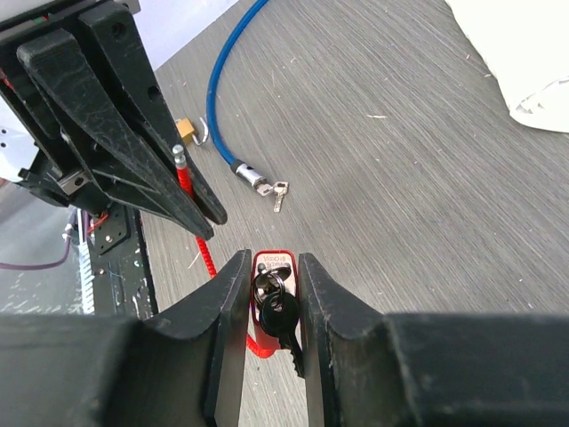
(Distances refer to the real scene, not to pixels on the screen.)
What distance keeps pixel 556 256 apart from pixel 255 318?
0.292 metres

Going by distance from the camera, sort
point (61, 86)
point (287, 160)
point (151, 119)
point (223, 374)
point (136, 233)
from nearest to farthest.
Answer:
point (223, 374) → point (61, 86) → point (151, 119) → point (287, 160) → point (136, 233)

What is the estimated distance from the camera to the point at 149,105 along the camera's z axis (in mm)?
182

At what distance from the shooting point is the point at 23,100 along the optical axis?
6.26 inches

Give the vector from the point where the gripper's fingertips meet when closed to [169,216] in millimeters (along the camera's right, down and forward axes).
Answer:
(-65, -18, 61)

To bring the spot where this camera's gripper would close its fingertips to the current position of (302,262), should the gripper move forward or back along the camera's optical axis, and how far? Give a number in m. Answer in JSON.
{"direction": "back", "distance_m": 0.020}

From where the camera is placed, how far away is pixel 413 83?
41.8cm

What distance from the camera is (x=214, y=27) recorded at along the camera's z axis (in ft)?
2.196

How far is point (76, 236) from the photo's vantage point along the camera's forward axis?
2.030ft

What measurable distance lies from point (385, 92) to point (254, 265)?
0.373 metres

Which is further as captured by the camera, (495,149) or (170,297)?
(170,297)

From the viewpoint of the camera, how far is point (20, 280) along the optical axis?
0.649 meters

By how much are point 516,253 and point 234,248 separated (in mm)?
304

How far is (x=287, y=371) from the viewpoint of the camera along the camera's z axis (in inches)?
14.18

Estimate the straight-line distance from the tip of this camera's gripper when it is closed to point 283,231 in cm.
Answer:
27.6

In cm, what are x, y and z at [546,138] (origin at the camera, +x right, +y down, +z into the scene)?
(25.3, -7.5, 32.8)

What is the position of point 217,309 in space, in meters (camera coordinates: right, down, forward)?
(-0.015, 0.022, 0.085)

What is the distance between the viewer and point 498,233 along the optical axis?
318 millimetres

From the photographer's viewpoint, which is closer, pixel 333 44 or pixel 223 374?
pixel 223 374

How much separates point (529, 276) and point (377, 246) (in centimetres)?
13.3

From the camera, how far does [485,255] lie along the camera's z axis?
0.316 metres

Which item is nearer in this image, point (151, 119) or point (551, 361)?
point (551, 361)

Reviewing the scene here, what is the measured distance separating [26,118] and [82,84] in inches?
1.73

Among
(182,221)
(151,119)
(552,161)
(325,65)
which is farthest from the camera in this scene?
(325,65)

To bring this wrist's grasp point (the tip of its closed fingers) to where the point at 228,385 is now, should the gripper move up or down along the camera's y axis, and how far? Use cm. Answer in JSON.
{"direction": "down", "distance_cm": 2.4}

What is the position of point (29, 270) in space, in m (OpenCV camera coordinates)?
(-0.468, 0.100, 0.647)

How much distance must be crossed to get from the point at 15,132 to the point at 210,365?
52.6 centimetres
